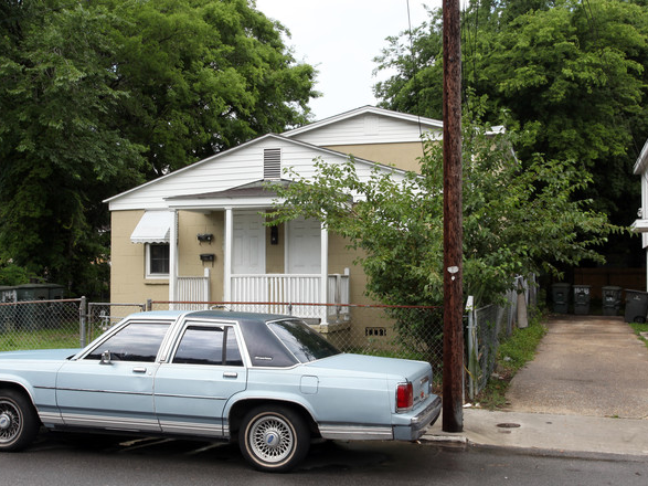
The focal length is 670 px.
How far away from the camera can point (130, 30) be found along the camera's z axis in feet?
78.3

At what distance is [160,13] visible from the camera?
80.0 ft

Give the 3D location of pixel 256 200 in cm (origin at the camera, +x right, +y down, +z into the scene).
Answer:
(-141, -89, 1404)

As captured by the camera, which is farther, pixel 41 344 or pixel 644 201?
pixel 644 201

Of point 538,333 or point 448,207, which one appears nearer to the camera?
point 448,207

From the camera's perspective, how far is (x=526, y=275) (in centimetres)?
1034

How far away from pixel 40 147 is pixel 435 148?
1365 centimetres

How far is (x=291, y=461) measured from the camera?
6.27 m

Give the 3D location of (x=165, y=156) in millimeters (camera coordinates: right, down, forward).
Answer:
(-6165, -3360, 25879)

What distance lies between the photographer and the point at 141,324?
23.0 ft

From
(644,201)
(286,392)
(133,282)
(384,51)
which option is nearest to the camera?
(286,392)

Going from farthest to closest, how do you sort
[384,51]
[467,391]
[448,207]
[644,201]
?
[384,51] → [644,201] → [467,391] → [448,207]

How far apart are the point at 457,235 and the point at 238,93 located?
20.8 meters

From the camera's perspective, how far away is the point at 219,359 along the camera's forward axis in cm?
660

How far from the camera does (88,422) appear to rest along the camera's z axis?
6.73m

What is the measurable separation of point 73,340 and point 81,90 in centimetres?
822

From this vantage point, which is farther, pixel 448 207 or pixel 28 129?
pixel 28 129

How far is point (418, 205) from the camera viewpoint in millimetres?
10292

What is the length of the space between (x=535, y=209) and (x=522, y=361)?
4.27m

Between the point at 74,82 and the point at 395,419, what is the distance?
1544 cm

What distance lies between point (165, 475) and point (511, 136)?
22.6 ft

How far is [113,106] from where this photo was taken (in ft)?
79.9

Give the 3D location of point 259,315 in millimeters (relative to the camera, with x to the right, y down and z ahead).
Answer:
(-684, 772, 7140)
